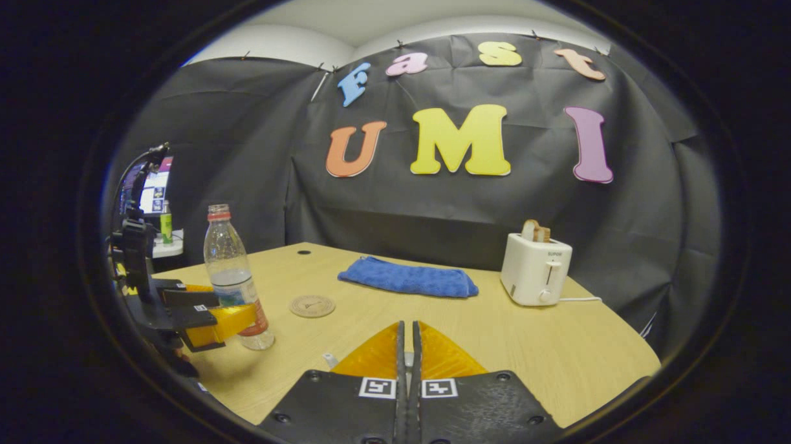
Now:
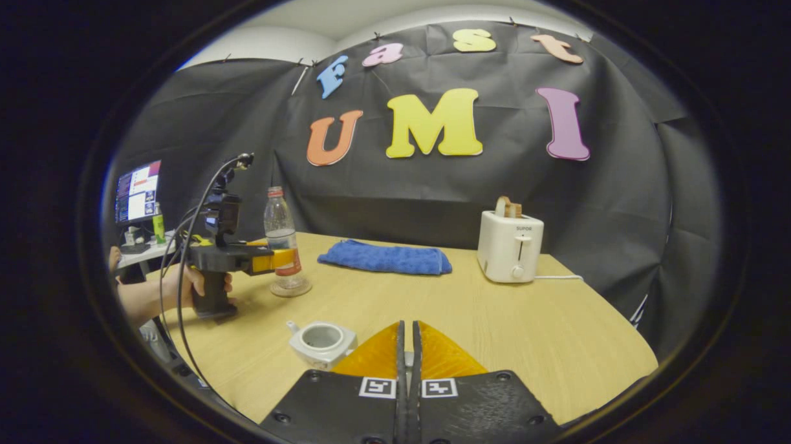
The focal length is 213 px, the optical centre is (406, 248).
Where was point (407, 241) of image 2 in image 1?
[428, 259]
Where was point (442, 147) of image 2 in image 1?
[469, 165]
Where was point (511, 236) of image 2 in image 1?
[542, 262]
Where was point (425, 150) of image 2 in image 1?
[452, 167]
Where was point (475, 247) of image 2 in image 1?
[498, 268]
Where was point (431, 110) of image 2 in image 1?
[458, 125]
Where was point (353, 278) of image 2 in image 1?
[378, 298]
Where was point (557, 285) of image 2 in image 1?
[579, 308]
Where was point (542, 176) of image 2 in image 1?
[568, 199]
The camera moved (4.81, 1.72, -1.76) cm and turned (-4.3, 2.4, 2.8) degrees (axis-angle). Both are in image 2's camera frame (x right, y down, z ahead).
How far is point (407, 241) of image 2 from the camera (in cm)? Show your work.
In image 1: (428, 259)
Lens distortion: small
Corrected for the turn = (428, 259) rotated by (4.3, -2.4, -2.8) degrees = (419, 242)
Disparity in x = 419 - 407 = 12 px
Pixels from centre = 419 - 406 = 13 px
Depth = (focal length * move right - pixels from centre * move ahead) / disparity = (213 * 4.81 - 13 * (-1.76)) / 12 = (1024.53 - (-22.88)) / 12 = 1047.41 / 12 = 87.3 cm
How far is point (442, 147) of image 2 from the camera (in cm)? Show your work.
In image 1: (469, 165)
Lens distortion: too large to triangulate
Depth ~ 67.3 cm
